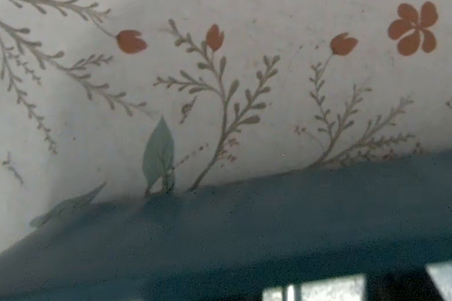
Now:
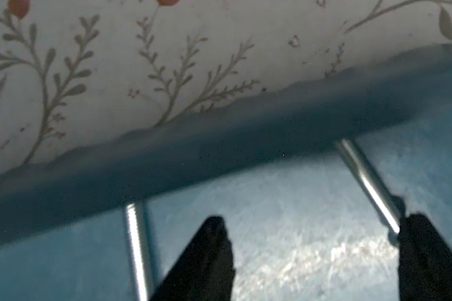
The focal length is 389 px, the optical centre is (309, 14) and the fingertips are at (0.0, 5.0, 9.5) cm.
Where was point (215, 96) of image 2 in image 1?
[371, 144]
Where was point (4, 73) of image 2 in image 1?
[194, 96]
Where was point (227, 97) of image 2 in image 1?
[383, 147]
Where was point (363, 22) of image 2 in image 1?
out of view
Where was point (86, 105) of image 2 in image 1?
[258, 135]
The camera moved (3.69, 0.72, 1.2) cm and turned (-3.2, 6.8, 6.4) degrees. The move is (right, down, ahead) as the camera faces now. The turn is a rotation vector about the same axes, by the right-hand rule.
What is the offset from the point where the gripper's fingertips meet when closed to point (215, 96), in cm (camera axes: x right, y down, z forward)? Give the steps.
Same point in image 1: (371, 144)
Lens distortion: small
Without the rotation = (371, 144) rotated by (3.2, -6.8, -6.4) degrees = (336, 114)
Parallax in x = 336 − 215 = 121 px
Pixels from centre = 336 − 309 = 27 px
Depth = (focal length × move right − pixels from centre × move ahead) / parallax = (389 × 3.69 − 27 × 1.2) / 121 = (1435.41 − 32.4) / 121 = 1403.01 / 121 = 11.6 cm
Right of the camera ≈ -2.8 cm
Down from the camera ≈ 2.3 cm
Offset = (right, down, depth) − fingertips = (-2.8, 2.3, 11.6) − (0.0, 5.0, 9.5) = (-2.8, -2.7, 2.1) cm
Between the fingers? no
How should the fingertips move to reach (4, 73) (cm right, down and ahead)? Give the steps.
Same point in image 1: (194, 96)
Lens distortion: small
Without the rotation = (194, 96) rotated by (3.2, -6.8, -6.4) degrees = (153, 92)
Parallax in x = 153 − 4 = 149 px
Pixels from centre = 153 − 309 = -156 px
Depth = (focal length × move right − pixels from centre × move ahead) / parallax = (389 × 3.69 − (-156) × 1.2) / 149 = (1435.41 − (-187.2)) / 149 = 1622.61 / 149 = 10.9 cm
Right of the camera ≈ -8.6 cm
Down from the camera ≈ 1.5 cm
Offset = (right, down, depth) − fingertips = (-8.6, 1.5, 10.9) − (0.0, 5.0, 9.5) = (-8.6, -3.5, 1.4) cm
Between the fingers? no
